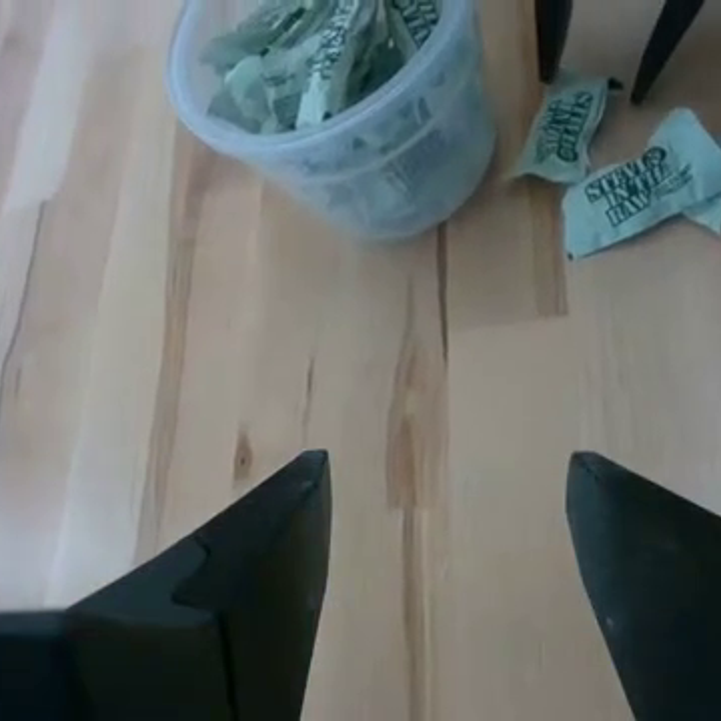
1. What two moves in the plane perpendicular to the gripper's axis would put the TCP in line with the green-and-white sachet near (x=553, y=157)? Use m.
0.049 m to the right, 0.048 m up
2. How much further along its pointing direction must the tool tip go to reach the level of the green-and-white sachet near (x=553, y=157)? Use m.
0.154 m
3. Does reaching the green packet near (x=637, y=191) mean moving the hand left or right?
Right
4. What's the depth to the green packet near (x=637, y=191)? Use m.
0.219 m
